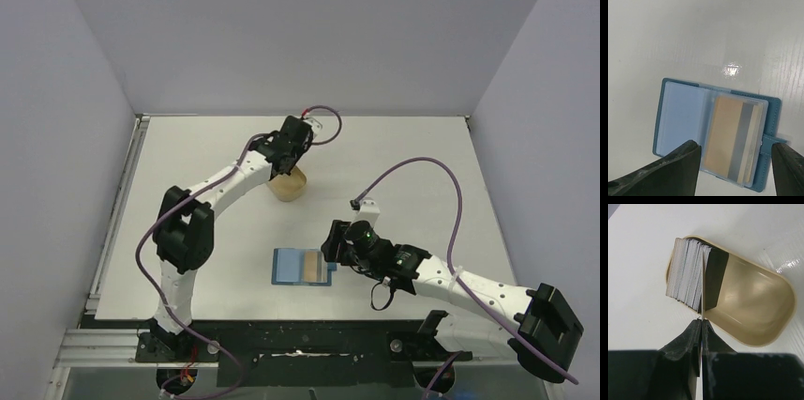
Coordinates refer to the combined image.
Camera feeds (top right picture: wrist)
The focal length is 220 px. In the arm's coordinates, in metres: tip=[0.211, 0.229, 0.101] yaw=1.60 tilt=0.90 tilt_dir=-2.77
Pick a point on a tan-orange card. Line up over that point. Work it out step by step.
Tan-orange card: pixel (726, 140)
Where the gripper would land: (769, 133)
Offset right in the picture ≈ -0.048 m
Offset up in the picture ≈ -0.010 m
Picture right, in the arm's axes = (cos(yaw), sin(yaw)) = (cos(1.60), sin(1.60)) = (-0.029, 1.000)
Picture up, in the arm's axes = (-sin(yaw), cos(yaw)) = (-1.000, -0.029)
Move = offset right · picture right + offset up · picture up = -0.048 · (-0.029, 1.000) + (-0.010) · (-1.000, -0.029) = (0.011, -0.048) m
New position = tip + move = (0.211, 0.229) + (0.011, -0.048) = (0.222, 0.181) m
Length of the move = √(0.011² + (-0.048)²) = 0.049 m
Lined up before the move (within 0.02 m)? 0.049 ≥ 0.02, so no
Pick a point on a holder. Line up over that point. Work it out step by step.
Holder: pixel (681, 118)
Where the gripper would land: (769, 133)
Offset right in the picture ≈ -0.110 m
Offset up in the picture ≈ 0.014 m
Picture right, in the arm's axes = (cos(yaw), sin(yaw)) = (cos(1.60), sin(1.60)) = (-0.029, 1.000)
Picture up, in the arm's axes = (-sin(yaw), cos(yaw)) = (-1.000, -0.029)
Move = offset right · picture right + offset up · picture up = -0.110 · (-0.029, 1.000) + 0.014 · (-1.000, -0.029) = (-0.011, -0.110) m
New position = tip + move = (0.211, 0.229) + (-0.011, -0.110) = (0.200, 0.119) m
Length of the move = √((-0.011)² + (-0.110)²) = 0.111 m
Lined up before the move (within 0.02 m)? 0.111 ≥ 0.02, so no
